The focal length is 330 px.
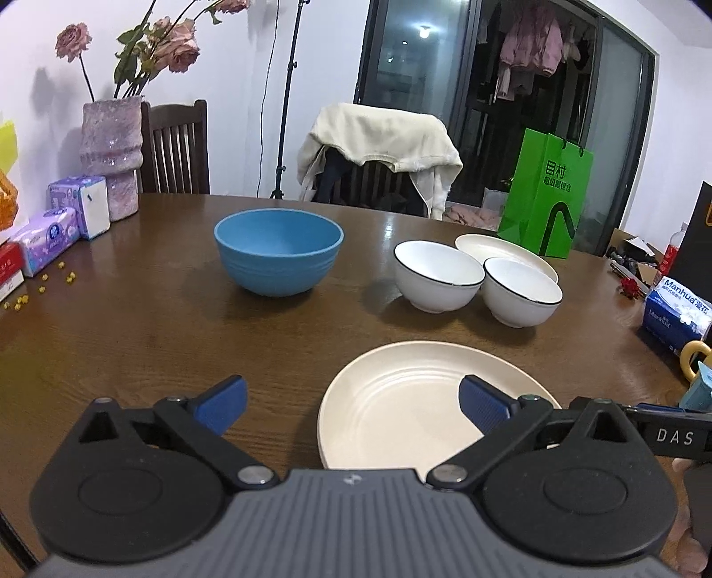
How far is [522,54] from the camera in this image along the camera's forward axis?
6.892 ft

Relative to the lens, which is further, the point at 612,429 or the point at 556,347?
the point at 556,347

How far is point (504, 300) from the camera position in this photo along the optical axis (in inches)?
14.34

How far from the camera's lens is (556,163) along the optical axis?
1.864ft

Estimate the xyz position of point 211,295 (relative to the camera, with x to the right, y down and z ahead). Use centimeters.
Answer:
(-16.6, -0.2, 36.3)

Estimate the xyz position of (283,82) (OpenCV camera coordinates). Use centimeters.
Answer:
(-36.0, -109.5, 142.1)

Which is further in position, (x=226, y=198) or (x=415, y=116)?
(x=415, y=116)

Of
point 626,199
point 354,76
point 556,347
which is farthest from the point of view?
point 626,199

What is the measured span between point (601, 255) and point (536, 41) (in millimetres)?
1978

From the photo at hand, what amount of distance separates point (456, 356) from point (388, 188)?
1236mm

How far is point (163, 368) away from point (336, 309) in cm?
19.9

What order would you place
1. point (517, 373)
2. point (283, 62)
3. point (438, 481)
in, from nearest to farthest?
1. point (438, 481)
2. point (517, 373)
3. point (283, 62)

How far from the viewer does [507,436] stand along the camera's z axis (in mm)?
71

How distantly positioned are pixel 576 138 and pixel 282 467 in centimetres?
416.1

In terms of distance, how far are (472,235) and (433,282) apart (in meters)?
0.308

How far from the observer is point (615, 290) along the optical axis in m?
0.595

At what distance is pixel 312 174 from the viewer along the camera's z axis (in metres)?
1.331

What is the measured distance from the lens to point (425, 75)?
1723 mm

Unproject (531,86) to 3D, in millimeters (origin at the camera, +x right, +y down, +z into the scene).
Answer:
(1837, -2169, 2559)

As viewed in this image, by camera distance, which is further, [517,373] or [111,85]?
[111,85]

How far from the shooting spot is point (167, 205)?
24.07 inches

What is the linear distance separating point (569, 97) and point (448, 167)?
3.199 metres

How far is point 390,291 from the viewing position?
42.9 cm
